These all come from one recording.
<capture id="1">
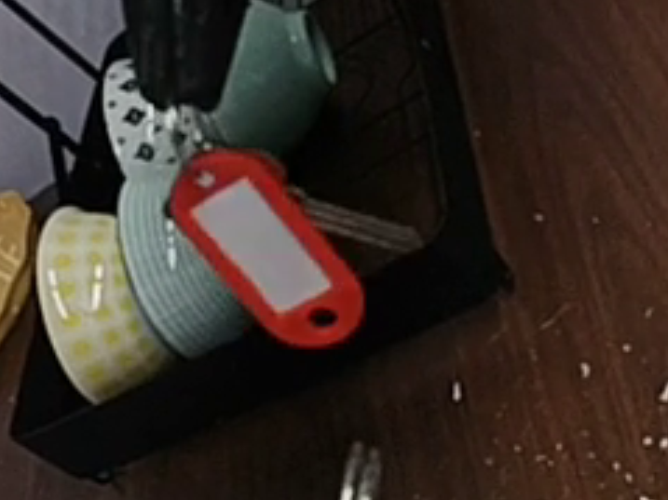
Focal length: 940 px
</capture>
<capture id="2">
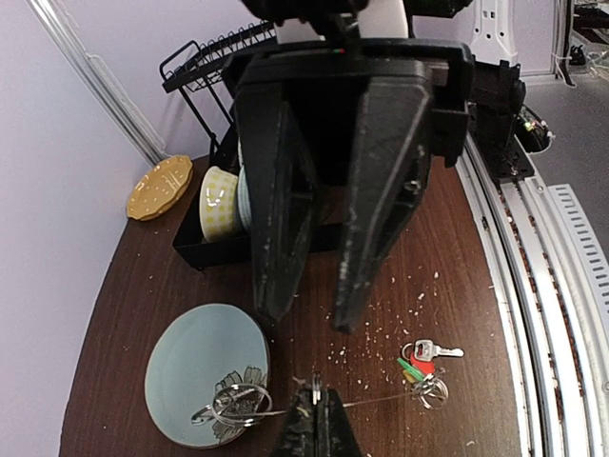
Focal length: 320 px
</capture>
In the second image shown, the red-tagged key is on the right.
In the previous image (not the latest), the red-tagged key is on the left.
